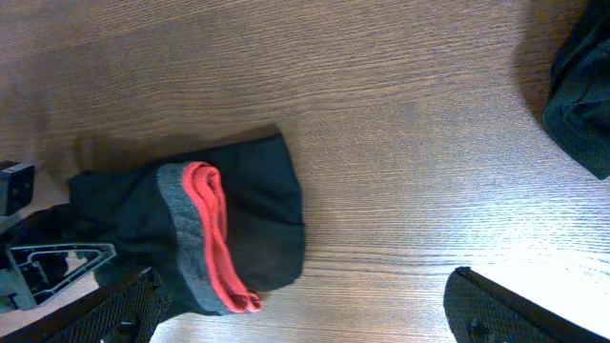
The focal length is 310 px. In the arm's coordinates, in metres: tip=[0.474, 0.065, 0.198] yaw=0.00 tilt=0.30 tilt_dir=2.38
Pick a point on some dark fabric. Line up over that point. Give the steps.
Dark fabric: at (577, 110)
Going straight down, the gripper lands at: (351, 161)
Gap right in the image ~ 0.165 m
Gap up in the image ~ 0.050 m
Image right, in the arm's axes = (cos(yaw), sin(yaw)) = (cos(0.00), sin(0.00)) = (1.000, 0.000)
Image up, in the arm's axes = (-sin(yaw), cos(yaw)) = (0.000, 1.000)
Move = gap right * image right + gap up * image up = 0.165 * (1.000, 0.000) + 0.050 * (0.000, 1.000) = (0.165, 0.050) m
Goal = tip + move = (0.474, 0.065) + (0.165, 0.050) = (0.639, 0.115) m
Length of the move = sqrt(0.165**2 + 0.050**2) = 0.172 m
Lined up before moving (within 0.02 m)? 0.172 >= 0.02, so no
